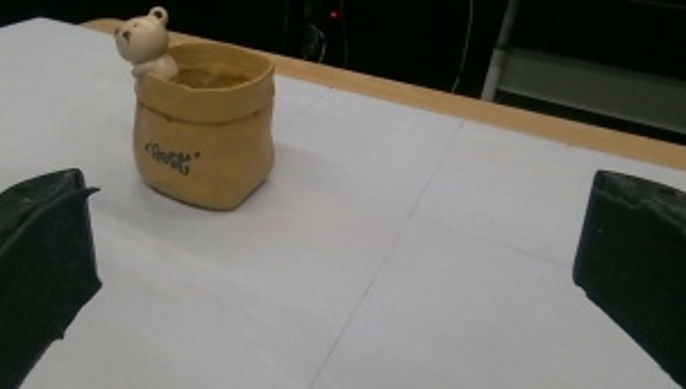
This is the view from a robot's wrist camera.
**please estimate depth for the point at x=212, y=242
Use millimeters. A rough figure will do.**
The range from the camera to the point at x=212, y=242 is 259 millimetres.

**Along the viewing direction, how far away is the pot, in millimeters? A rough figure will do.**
The scene depth at the pot is 249 millimetres.

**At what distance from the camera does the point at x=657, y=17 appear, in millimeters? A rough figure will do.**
Looking through the camera, the point at x=657, y=17 is about 1437 millimetres away.

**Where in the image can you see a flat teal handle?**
I can't find the flat teal handle in this picture.

